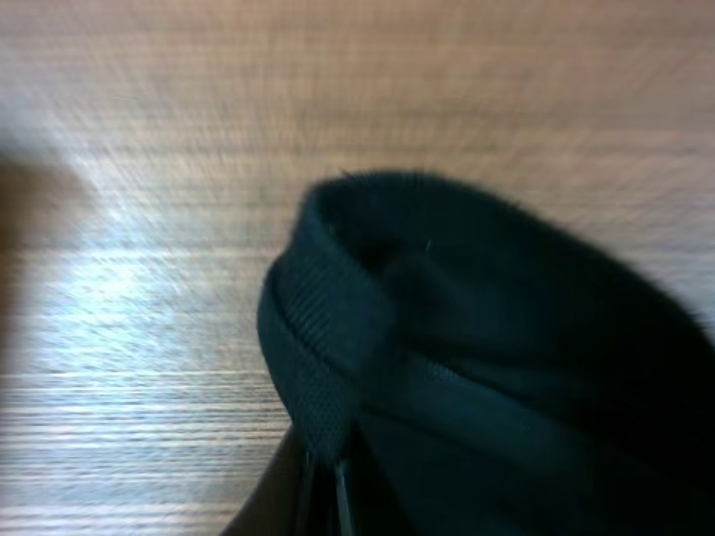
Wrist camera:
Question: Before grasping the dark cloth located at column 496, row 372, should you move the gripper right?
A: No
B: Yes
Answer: B

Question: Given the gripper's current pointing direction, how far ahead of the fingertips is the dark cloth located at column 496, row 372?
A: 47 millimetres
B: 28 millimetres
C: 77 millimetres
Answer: B

